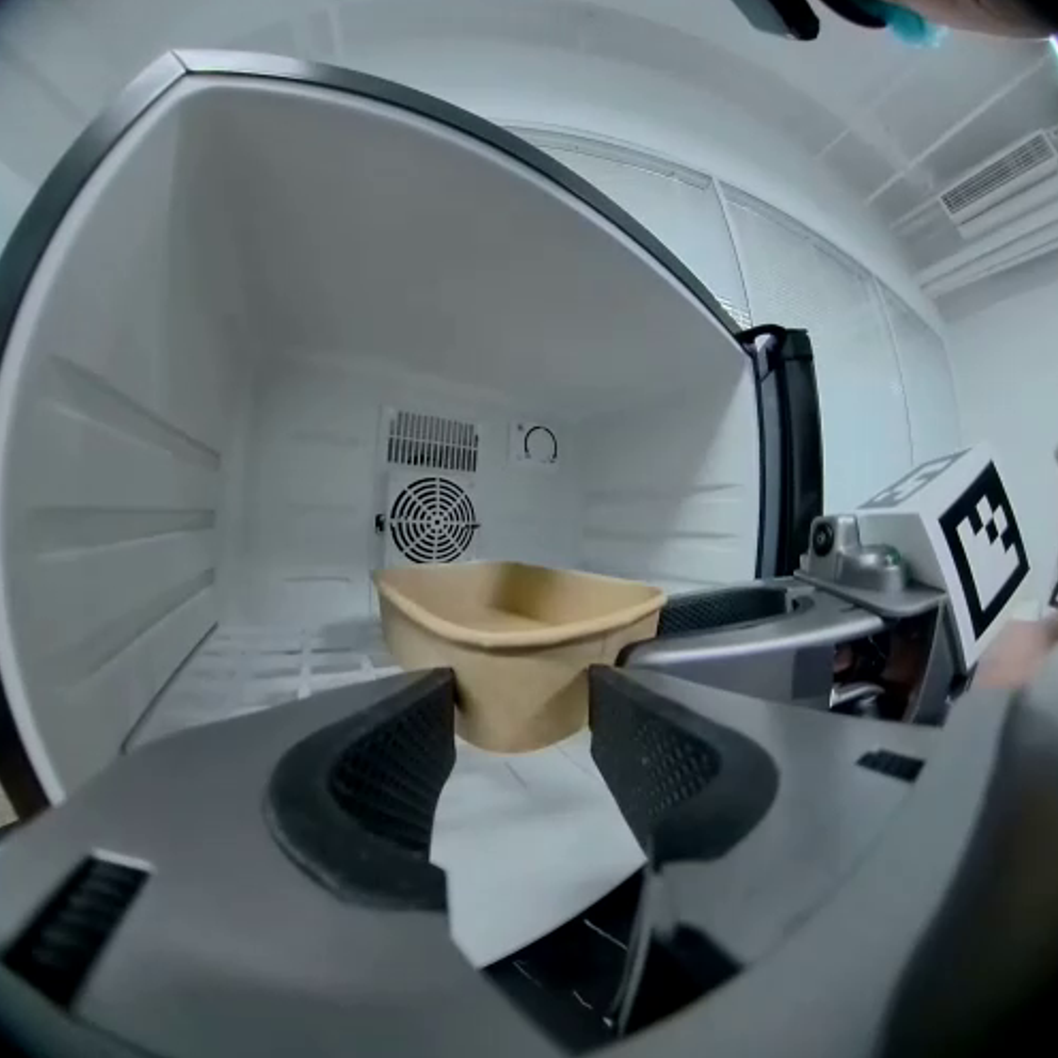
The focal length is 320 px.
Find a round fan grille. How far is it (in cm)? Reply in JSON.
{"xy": [431, 513], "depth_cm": 28.6}
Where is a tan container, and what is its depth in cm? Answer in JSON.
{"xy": [513, 653], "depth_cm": 9.0}
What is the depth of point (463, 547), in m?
0.309
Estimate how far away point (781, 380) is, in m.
0.214
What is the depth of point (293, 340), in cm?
19.3
